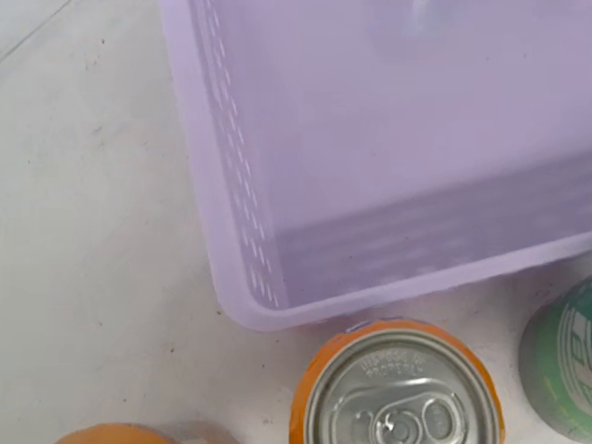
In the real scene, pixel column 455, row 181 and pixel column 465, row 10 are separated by 8.4 cm, point to point.
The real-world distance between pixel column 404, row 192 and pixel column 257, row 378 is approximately 10.8 cm.
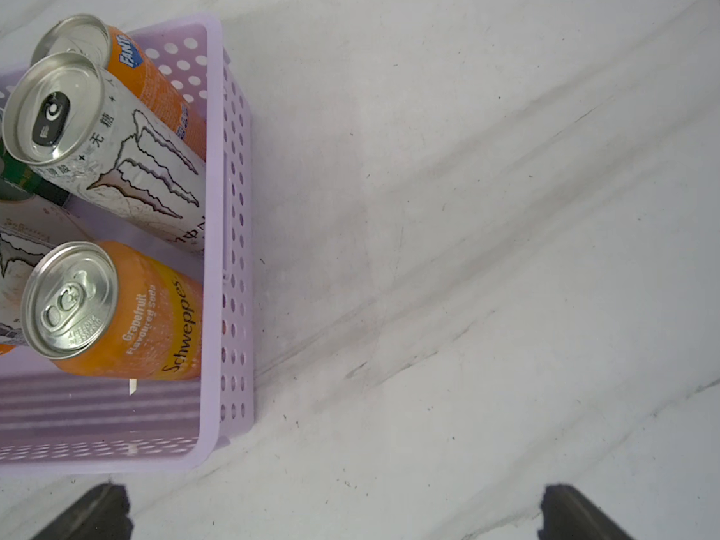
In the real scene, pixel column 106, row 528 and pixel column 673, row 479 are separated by 27.5 cm, point to point.
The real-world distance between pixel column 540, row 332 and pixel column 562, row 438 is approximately 5.7 cm.
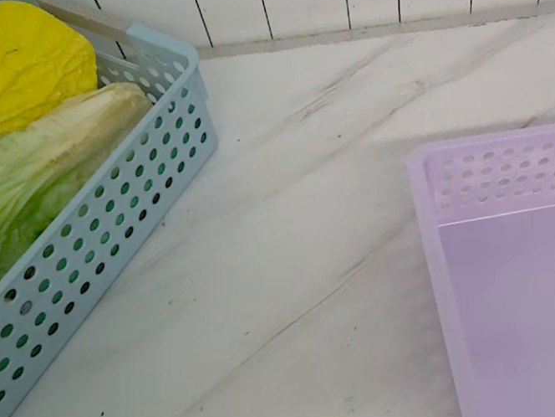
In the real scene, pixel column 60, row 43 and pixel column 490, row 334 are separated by 35.2 cm, point to point.
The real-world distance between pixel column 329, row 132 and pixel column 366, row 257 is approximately 11.9 cm.
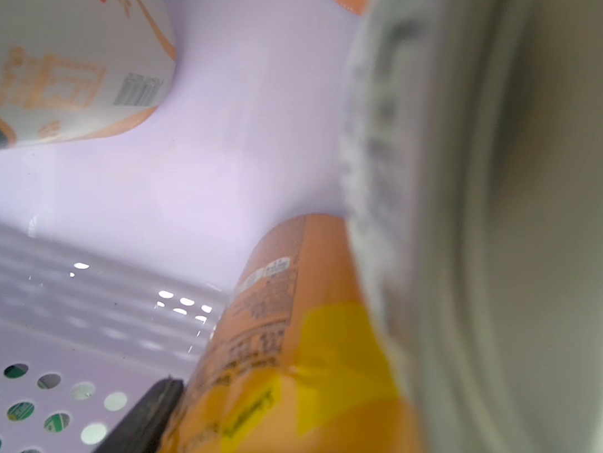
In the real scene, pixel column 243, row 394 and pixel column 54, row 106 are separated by 7.9 cm, point to point.
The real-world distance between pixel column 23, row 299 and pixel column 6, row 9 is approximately 15.4 cm.
